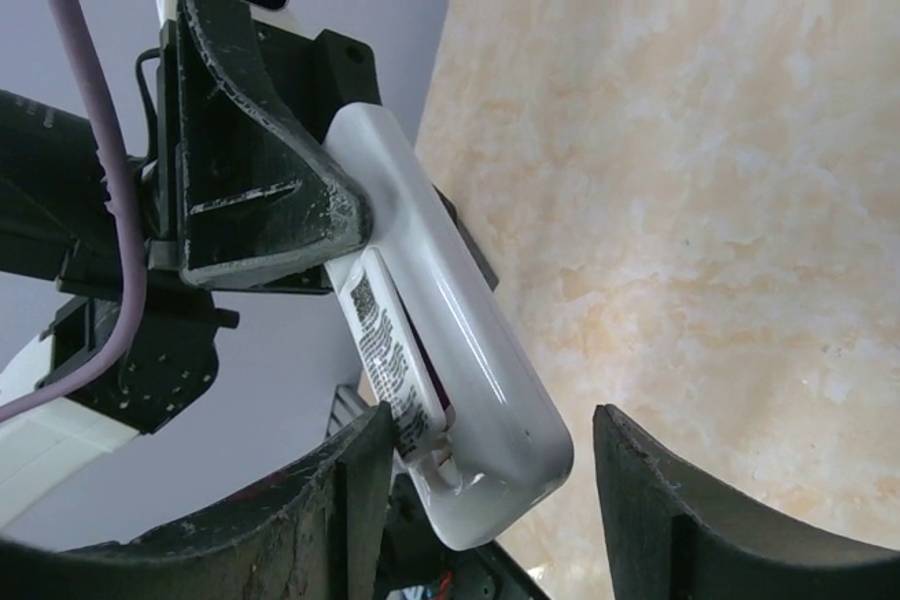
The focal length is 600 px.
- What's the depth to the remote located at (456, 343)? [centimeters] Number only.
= 14.2
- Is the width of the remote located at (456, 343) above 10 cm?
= No
